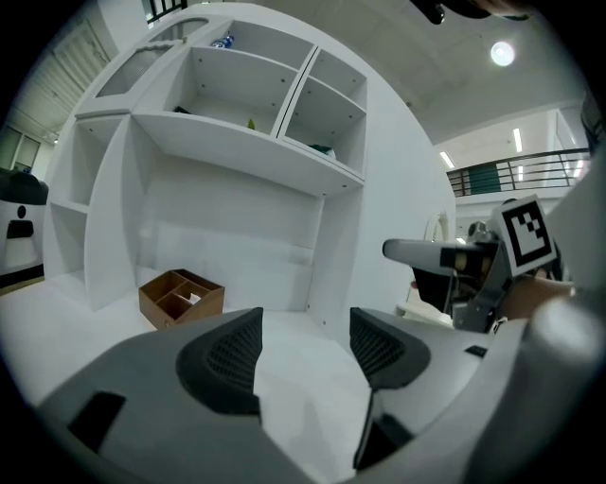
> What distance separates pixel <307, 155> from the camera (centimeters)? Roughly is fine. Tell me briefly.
Seen from the camera, pixel <307, 155> lies at a depth of 33 cm.
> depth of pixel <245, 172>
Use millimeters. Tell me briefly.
The estimated depth of pixel <245, 172> from the camera is 494 mm.
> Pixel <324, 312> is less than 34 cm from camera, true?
No.
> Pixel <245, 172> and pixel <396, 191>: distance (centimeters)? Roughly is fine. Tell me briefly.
distance from pixel <245, 172> to pixel <396, 191> is roughly 86 cm
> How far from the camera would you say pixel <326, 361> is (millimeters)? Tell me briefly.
The depth of pixel <326, 361> is 298 mm.
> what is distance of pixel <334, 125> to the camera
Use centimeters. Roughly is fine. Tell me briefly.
Pixel <334, 125> has a depth from the camera of 51 cm.
